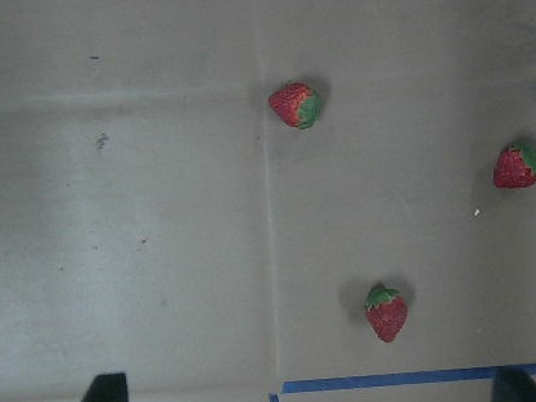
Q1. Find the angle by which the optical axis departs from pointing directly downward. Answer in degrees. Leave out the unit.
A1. 12

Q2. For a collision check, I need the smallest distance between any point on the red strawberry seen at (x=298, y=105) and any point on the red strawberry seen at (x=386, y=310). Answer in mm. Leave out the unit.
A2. 139

